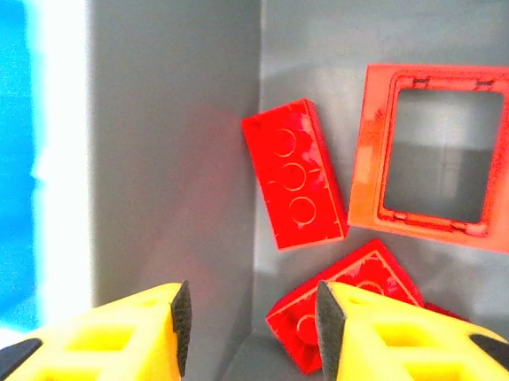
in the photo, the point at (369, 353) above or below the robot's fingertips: below
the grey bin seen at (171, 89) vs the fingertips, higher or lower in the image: higher
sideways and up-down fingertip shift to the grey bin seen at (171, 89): 26 millimetres left, 47 millimetres up
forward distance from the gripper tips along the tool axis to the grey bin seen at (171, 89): 42 millimetres
